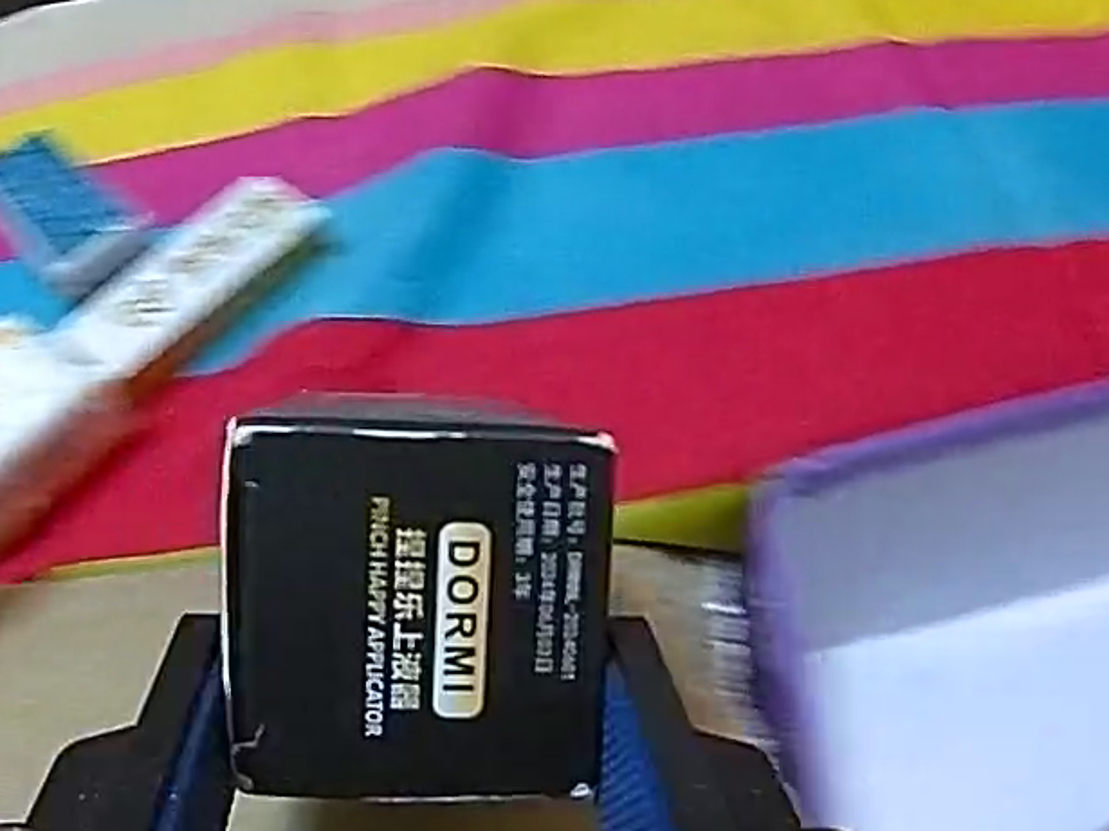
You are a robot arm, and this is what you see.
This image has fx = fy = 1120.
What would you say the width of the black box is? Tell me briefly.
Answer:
Just about 37 mm.
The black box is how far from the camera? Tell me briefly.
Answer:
Estimated at 108 mm.
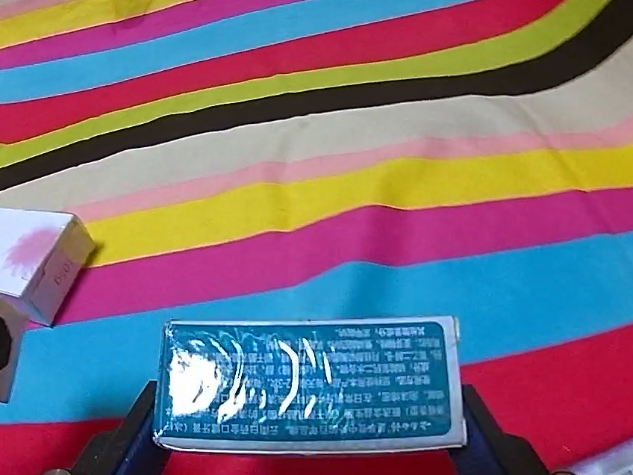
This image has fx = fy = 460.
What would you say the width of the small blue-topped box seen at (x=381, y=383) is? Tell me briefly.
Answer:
Just about 28 mm.
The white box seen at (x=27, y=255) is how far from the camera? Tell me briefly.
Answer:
Estimated at 243 mm.
